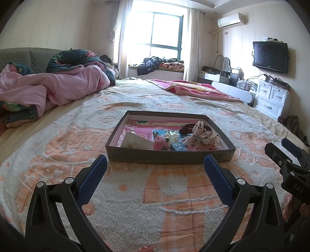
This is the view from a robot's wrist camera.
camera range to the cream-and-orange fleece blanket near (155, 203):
156 mm
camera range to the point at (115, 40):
2115 mm
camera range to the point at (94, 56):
1105 mm
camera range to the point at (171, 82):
1531 mm
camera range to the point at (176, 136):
298 mm
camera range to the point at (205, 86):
1611 mm
